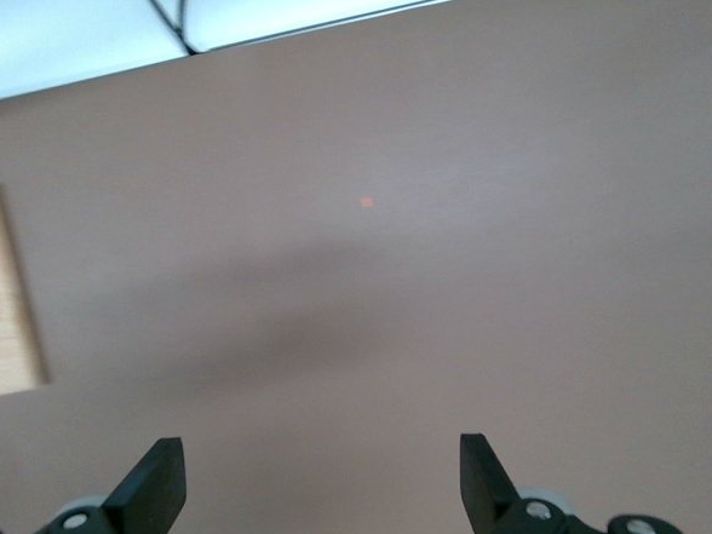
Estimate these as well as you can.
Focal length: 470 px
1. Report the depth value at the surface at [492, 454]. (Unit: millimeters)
133 mm
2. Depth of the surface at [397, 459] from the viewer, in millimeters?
545 mm
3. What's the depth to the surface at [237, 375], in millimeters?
543 mm
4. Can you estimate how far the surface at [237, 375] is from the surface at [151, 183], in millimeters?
241 mm
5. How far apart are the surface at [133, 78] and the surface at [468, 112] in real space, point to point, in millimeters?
372 mm
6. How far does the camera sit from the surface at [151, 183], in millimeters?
529 mm
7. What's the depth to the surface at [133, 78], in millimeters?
520 mm
